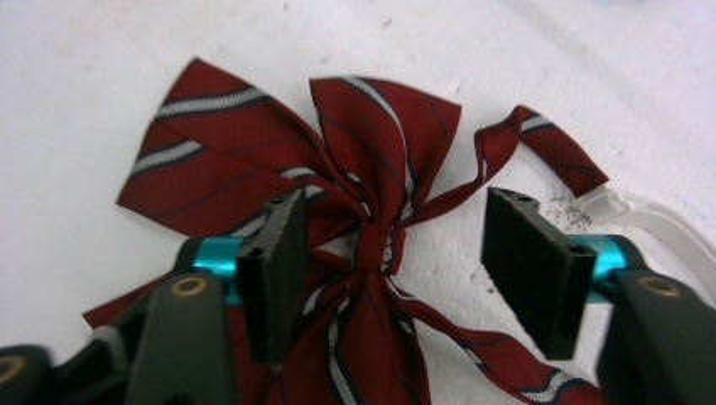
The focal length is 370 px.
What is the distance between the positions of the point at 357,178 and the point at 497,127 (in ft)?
0.158

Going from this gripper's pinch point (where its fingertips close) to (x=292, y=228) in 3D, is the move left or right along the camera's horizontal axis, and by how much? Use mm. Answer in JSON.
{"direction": "left", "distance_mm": 24}

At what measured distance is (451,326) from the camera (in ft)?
0.363

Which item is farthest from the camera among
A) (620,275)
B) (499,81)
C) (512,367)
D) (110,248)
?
(499,81)

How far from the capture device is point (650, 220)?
0.458 ft

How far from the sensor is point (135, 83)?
0.481ft

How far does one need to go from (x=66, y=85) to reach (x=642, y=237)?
232 millimetres

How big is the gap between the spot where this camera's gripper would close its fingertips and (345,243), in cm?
2.1

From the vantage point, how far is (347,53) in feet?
0.504

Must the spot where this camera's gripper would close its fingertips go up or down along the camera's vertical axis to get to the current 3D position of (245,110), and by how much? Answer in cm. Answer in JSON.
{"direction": "up", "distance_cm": 4.1}

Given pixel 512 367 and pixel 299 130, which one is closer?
pixel 512 367

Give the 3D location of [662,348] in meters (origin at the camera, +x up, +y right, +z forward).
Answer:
(-0.020, 0.042, 0.050)

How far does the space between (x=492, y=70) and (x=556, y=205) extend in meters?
0.062

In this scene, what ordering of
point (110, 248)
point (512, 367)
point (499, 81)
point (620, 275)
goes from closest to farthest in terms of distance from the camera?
point (620, 275) → point (512, 367) → point (110, 248) → point (499, 81)

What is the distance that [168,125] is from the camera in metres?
0.135

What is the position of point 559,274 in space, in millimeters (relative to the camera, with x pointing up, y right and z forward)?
(-14, 38, 69)

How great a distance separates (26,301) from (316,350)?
106mm

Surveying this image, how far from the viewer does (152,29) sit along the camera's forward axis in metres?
0.153

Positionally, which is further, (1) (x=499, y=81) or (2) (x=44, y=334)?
(1) (x=499, y=81)

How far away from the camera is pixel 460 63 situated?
0.507ft

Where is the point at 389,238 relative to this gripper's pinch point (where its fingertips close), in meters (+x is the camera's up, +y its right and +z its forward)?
(-0.006, 0.002, 0.011)

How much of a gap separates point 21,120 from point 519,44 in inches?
8.03

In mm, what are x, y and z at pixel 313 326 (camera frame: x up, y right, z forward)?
(-35, -12, 102)

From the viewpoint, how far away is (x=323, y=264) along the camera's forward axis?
0.346ft

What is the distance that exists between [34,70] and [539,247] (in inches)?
7.56

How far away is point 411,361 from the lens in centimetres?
12.0

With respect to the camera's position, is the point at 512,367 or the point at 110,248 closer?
the point at 512,367
